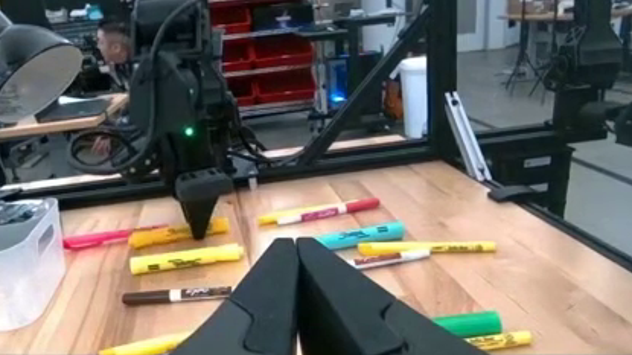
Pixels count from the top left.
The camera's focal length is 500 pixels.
**Question:** Moving sideways, through which edge could the yellow marker at (204, 256) leave the frame only after the longer trip: right or left?
**Answer:** right

**Question:** Which direction would be a mistaken instruction for sliding from the yellow marker at (204, 256) over to the blue marker at (379, 233) in this image, right or left?
**Answer:** left

